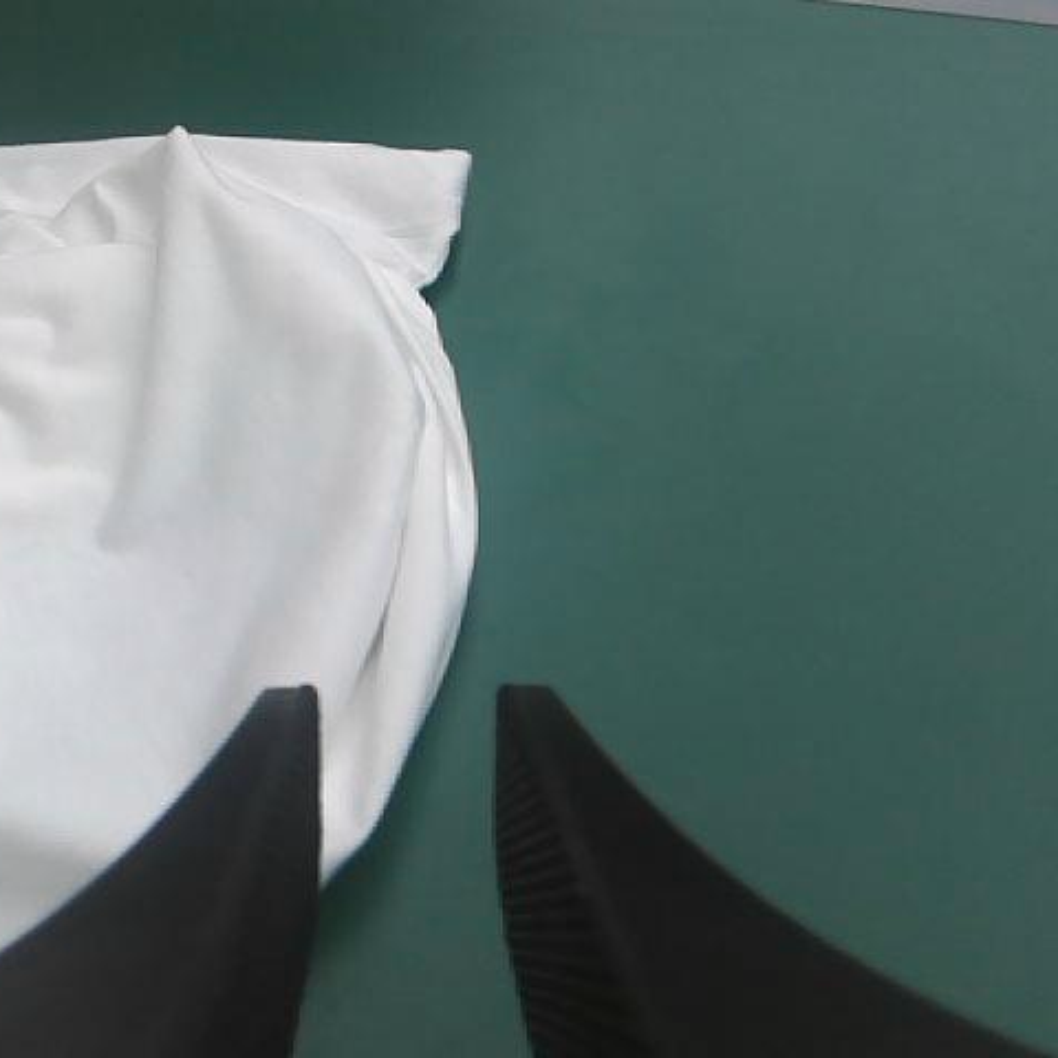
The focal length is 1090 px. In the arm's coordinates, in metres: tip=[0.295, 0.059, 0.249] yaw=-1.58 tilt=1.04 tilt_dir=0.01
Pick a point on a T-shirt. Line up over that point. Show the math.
T-shirt: pixel (18, 488)
Where the gripper would land: below the picture
Error right in the picture ≈ -0.125 m
Error up in the picture ≈ 0.164 m
Picture right, in the arm's axes = (cos(yaw), sin(yaw)) = (cos(-1.58), sin(-1.58)) = (-0.009, -1.000)
Picture up, in the arm's axes = (-sin(yaw), cos(yaw)) = (1.000, -0.009)
Move = error right · picture right + error up · picture up = -0.125 · (-0.009, -1.000) + 0.164 · (1.000, -0.009) = (0.165, 0.124) m
New position = tip + move = (0.295, 0.059) + (0.165, 0.124) = (0.460, 0.183) m
Distance to move = √(0.165² + 0.124²) = 0.206 m
Lined up already (within 0.02 m)? 0.206 ≥ 0.02, so no
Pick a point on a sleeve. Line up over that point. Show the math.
Sleeve: pixel (391, 186)
Where the gripper would land: below the picture
Error right in the picture ≈ -0.006 m
Error up in the picture ≈ 0.312 m
Picture right, in the arm's axes = (cos(yaw), sin(yaw)) = (cos(-1.58), sin(-1.58)) = (-0.009, -1.000)
Picture up, in the arm's axes = (-sin(yaw), cos(yaw)) = (1.000, -0.009)
Move = error right · picture right + error up · picture up = -0.006 · (-0.009, -1.000) + 0.312 · (1.000, -0.009) = (0.312, 0.003) m
New position = tip + move = (0.295, 0.059) + (0.312, 0.003) = (0.607, 0.062) m
Distance to move = √(0.312² + 0.003²) = 0.312 m
Lined up already (within 0.02 m)? 0.312 ≥ 0.02, so no
